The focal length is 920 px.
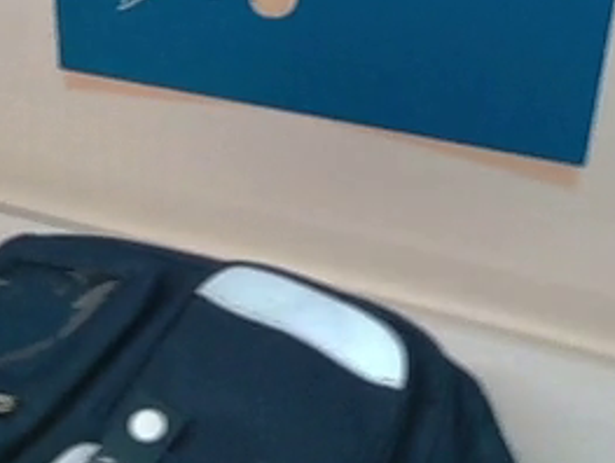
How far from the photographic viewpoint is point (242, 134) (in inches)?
27.81

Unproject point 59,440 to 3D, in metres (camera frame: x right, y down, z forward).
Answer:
(-0.106, 0.089, 0.398)

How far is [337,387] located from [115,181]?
1.327 feet

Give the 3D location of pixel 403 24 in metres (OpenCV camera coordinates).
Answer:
(0.065, -0.141, 0.619)

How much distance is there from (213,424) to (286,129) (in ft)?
1.068

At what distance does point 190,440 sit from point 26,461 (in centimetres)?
6.9

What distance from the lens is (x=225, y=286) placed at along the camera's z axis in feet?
1.505

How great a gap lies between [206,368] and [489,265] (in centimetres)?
31.2

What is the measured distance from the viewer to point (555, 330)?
68.6 cm

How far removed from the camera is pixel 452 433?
424 millimetres

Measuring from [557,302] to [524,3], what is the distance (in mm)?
219

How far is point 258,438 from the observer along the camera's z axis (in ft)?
1.325

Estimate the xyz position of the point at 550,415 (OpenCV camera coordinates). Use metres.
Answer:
(0.152, 0.114, 0.603)

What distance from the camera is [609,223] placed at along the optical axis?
24.98 inches

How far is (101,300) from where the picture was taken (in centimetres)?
46.9

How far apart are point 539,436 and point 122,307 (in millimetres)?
279

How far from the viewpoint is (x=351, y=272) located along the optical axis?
72.7cm

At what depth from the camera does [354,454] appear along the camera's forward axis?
0.404 m
